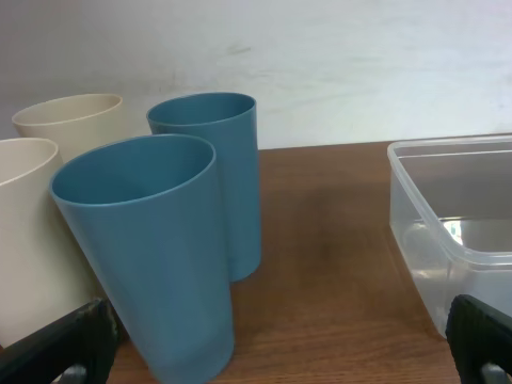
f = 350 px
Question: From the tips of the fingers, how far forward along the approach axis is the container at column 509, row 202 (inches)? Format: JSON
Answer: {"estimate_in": 11.0}

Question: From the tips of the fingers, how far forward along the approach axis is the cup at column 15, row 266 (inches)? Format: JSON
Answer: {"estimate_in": 4.3}

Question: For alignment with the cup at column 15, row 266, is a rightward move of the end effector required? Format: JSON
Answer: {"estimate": false}

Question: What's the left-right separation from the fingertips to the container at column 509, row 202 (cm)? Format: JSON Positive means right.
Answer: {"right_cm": 25.7}

